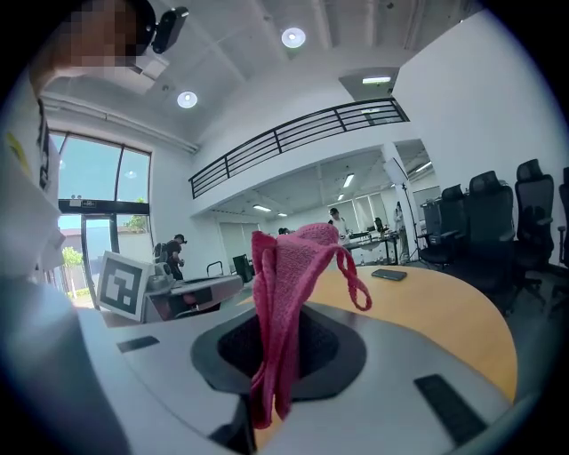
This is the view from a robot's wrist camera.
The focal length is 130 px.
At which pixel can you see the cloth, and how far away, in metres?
<276, 303>, 0.08 meters
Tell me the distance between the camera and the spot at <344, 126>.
About 2.35 meters
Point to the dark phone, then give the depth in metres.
<389, 275>, 0.50 meters
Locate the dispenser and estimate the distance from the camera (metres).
Dispenser not found
